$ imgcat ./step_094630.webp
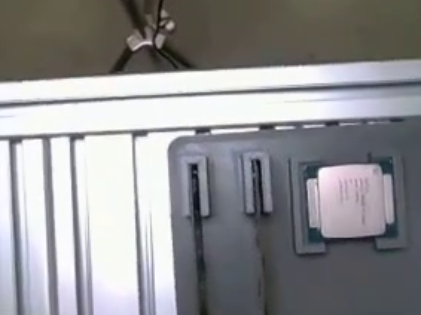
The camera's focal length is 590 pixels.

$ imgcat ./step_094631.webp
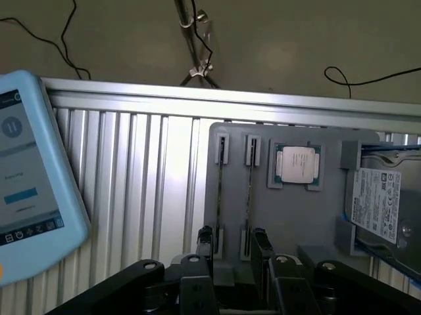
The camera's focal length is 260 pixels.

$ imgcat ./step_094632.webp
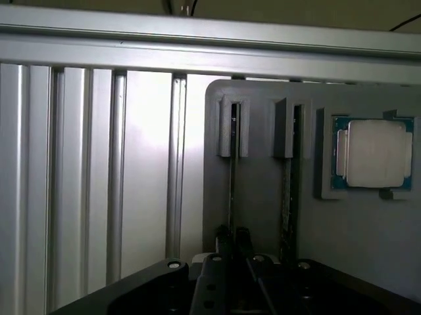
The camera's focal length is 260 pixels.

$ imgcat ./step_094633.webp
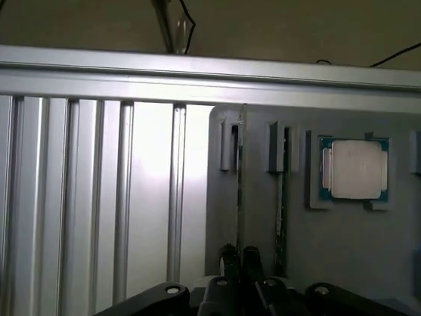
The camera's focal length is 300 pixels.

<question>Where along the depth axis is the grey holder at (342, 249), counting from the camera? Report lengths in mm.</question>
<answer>214mm.</answer>
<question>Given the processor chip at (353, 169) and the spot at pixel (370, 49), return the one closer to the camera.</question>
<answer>The processor chip at (353, 169).</answer>
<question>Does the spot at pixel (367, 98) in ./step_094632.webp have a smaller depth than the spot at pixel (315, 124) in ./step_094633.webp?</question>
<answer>Yes.</answer>
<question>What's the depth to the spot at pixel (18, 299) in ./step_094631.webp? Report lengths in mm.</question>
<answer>335mm.</answer>
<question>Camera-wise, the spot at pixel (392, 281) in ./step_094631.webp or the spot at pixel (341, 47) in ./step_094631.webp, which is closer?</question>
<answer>The spot at pixel (392, 281) in ./step_094631.webp.</answer>
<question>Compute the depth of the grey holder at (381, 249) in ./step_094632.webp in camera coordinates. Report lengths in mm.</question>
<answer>173mm.</answer>
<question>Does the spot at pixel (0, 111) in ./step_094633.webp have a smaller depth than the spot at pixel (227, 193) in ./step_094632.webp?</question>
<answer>No.</answer>
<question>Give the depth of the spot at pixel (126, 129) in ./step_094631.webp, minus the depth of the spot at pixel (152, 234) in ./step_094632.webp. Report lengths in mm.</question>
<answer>152mm.</answer>
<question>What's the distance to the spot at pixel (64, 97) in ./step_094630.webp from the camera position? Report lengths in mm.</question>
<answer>371mm.</answer>
